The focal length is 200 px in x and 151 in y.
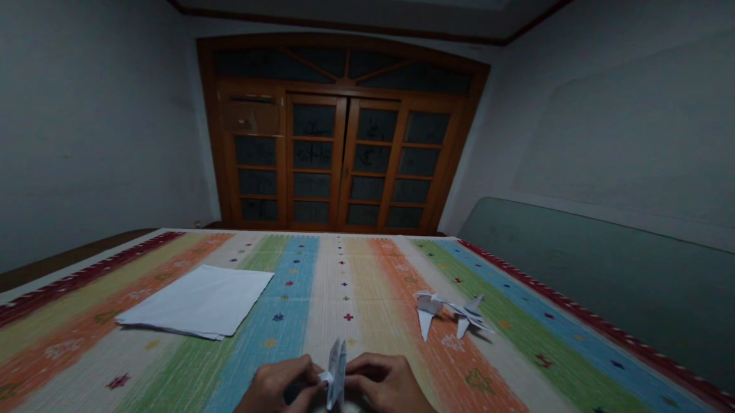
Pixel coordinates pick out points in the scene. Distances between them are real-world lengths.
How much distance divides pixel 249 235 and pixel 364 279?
54.7 centimetres

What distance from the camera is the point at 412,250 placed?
81.5cm

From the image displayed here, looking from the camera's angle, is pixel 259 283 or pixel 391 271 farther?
pixel 391 271

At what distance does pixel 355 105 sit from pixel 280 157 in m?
0.996

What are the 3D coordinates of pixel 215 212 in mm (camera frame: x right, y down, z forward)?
(-1874, 101, 2247)

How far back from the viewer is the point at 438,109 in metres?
2.083

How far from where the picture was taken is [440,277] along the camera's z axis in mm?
646

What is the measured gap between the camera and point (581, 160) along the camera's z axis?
1.444 metres

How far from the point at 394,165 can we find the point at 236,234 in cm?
181.9

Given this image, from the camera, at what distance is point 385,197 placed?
2.312 meters

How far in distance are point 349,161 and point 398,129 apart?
24.80 inches

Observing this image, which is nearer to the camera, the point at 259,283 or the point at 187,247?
the point at 259,283

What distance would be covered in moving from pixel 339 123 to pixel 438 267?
1.925m

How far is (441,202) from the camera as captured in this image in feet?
8.325

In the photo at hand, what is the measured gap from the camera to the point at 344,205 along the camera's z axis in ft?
7.702

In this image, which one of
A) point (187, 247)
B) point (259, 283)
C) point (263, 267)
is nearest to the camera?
point (259, 283)

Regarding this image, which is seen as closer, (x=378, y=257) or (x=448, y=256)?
(x=378, y=257)

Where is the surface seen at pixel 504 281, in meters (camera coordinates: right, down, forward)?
(0.427, 0.313, 0.681)

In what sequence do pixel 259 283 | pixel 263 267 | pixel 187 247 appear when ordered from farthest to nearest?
pixel 187 247, pixel 263 267, pixel 259 283

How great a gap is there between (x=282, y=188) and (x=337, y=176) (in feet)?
2.197

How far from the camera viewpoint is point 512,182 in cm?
178.5

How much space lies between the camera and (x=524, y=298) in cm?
60.9

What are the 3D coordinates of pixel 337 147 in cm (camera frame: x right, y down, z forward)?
(-31.3, -81.4, 206.4)
